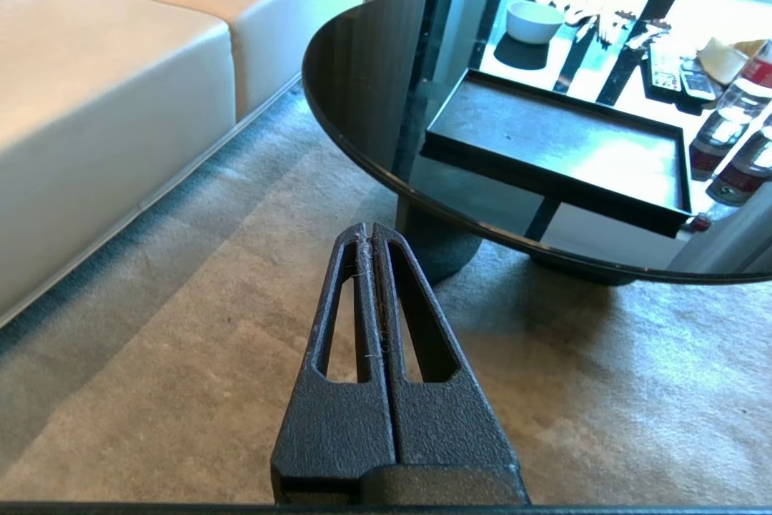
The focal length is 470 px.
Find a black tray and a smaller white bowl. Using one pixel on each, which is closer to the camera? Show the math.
Black tray: at (559, 145), depth ≈ 69.7 cm
Smaller white bowl: at (527, 26), depth ≈ 95.4 cm
Comparison: 69.7 < 95.4
Answer: black tray
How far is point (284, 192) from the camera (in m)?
1.28
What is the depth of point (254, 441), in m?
0.82
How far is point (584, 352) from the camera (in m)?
0.99
